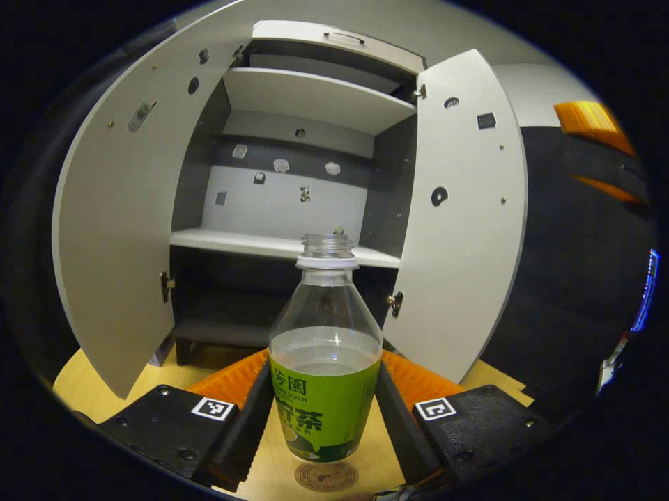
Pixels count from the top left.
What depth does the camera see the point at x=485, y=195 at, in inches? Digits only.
10.3
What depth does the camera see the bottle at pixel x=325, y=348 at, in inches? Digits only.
3.8
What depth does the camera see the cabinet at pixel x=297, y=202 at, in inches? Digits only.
24.5
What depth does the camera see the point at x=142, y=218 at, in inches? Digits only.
7.9
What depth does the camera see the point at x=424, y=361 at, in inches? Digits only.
12.3
